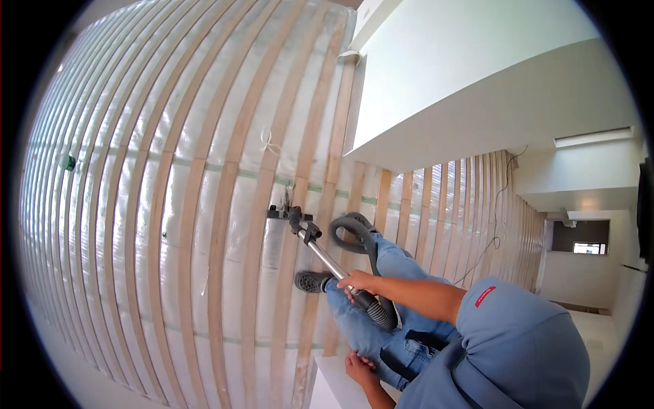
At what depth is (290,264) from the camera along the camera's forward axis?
1121mm

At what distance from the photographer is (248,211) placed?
1.057 metres

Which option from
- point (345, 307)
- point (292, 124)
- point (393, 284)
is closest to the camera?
point (393, 284)

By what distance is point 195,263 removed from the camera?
3.040ft

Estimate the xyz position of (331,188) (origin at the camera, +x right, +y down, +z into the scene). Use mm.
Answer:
(-18, -122, 1196)

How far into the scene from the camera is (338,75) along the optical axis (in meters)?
1.225

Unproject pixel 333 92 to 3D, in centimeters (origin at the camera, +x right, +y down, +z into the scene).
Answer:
(-1.0, -77.4, 122.9)

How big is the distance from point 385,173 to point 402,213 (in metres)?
0.290

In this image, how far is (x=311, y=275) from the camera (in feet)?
3.636

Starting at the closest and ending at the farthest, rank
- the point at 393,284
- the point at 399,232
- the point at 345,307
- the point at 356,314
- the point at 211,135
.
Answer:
the point at 393,284
the point at 356,314
the point at 345,307
the point at 211,135
the point at 399,232

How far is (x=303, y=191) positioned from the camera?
1.145 meters

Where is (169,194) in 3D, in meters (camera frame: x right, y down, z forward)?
(-0.905, -0.084, 0.884)

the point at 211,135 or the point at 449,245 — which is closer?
the point at 211,135

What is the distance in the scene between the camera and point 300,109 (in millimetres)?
1167

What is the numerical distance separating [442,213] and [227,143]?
1584mm

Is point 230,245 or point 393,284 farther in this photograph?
point 230,245

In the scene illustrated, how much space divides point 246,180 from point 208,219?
0.973ft

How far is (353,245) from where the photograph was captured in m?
1.262

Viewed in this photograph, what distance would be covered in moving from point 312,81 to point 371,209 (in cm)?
93.1

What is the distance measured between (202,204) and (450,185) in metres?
1.780

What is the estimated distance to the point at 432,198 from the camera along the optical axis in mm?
1477

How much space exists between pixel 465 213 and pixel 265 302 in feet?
5.731
